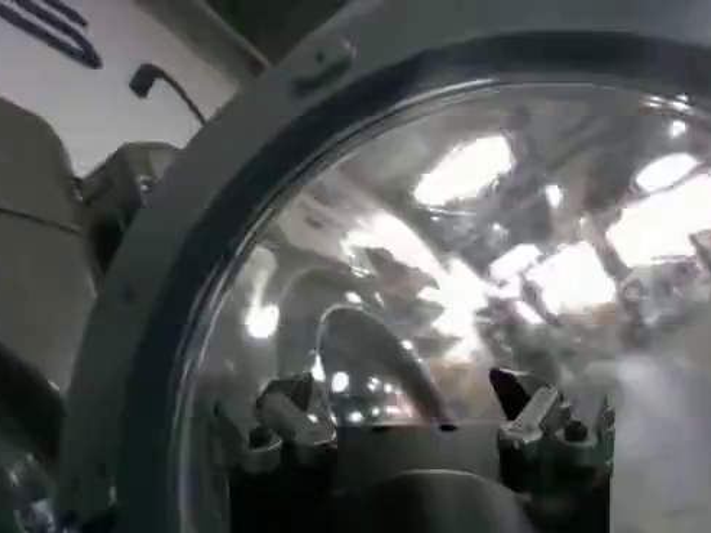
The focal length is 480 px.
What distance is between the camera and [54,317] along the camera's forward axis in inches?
14.67

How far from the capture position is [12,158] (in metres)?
0.443

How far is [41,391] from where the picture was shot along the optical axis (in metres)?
0.323

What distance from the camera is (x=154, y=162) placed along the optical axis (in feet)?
2.025

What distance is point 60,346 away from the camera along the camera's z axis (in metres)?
0.357

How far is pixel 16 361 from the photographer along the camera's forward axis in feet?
1.063

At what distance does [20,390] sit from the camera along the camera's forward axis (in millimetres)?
320

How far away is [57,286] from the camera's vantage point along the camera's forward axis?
39.8 centimetres
